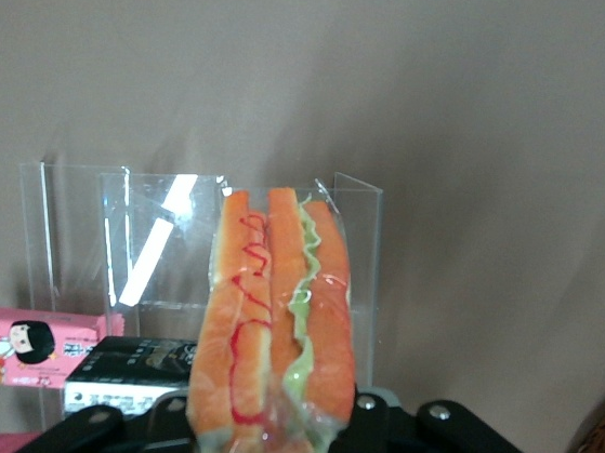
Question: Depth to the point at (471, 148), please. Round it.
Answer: 34 cm.

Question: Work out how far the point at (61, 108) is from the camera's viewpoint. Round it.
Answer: 33 cm.

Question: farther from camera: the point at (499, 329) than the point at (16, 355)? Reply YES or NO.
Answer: YES.

